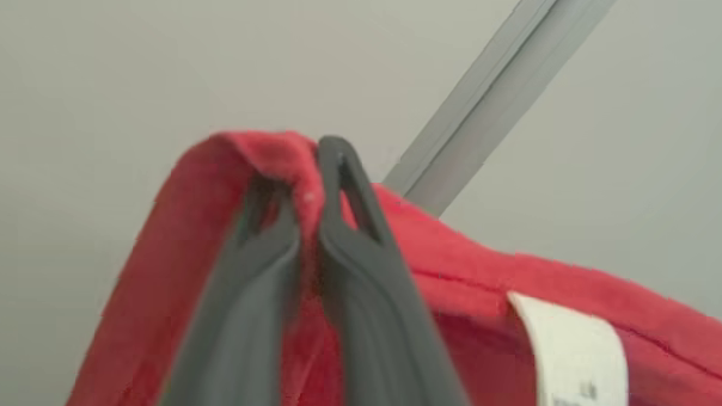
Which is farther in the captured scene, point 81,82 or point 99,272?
point 99,272

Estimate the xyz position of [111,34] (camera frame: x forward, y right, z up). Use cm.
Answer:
(35.5, -16.0, 10.8)

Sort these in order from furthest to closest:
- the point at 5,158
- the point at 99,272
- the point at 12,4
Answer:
the point at 99,272
the point at 5,158
the point at 12,4

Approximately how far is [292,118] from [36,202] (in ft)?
0.611

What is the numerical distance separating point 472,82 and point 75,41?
0.286 meters

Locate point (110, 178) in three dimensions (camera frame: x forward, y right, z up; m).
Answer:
(0.400, -0.176, 0.016)

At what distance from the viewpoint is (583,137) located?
1.660 ft

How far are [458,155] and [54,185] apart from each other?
0.303 meters

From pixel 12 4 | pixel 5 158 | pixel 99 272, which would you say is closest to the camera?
pixel 12 4

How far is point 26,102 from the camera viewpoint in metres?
0.360

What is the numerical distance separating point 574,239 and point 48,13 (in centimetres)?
46.8

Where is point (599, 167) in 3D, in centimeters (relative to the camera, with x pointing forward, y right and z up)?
(52.6, 20.7, 3.2)

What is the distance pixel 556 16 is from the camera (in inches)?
17.63

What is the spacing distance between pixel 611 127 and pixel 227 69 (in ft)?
1.078

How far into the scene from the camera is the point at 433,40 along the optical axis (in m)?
0.423

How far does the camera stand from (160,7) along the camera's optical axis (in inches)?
14.03

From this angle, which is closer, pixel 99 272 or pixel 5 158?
pixel 5 158

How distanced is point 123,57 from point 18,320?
21.6 centimetres

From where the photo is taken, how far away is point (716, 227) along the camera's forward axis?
0.606 meters

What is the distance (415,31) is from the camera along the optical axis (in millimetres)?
416

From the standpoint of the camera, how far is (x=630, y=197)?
1.813 ft

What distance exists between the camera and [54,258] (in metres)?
0.415
